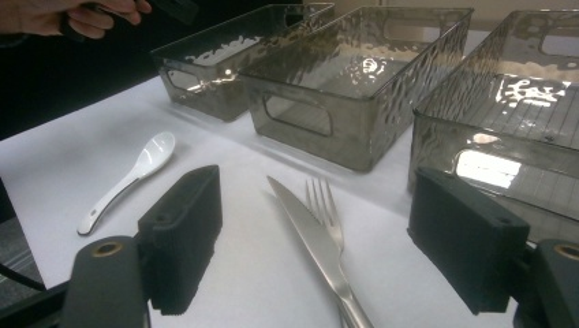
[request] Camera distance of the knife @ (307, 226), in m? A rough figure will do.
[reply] 0.22 m
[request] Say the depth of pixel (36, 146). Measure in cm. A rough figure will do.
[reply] 41 cm
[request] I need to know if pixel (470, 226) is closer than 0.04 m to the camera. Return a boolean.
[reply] false
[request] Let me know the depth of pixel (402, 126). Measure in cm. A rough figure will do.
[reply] 30 cm
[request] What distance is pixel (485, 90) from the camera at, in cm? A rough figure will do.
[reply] 34 cm
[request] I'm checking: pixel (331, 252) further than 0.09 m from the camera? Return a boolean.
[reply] true
